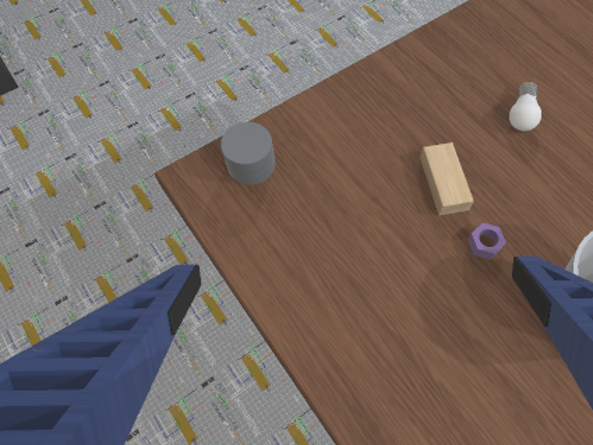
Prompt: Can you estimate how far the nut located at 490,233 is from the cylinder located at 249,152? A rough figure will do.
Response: About 0.22 meters.

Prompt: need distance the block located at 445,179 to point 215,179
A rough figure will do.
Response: Roughly 0.21 meters.

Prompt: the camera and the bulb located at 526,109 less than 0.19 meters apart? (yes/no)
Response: no

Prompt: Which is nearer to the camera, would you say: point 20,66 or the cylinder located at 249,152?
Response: Pretty sure it's the cylinder located at 249,152.

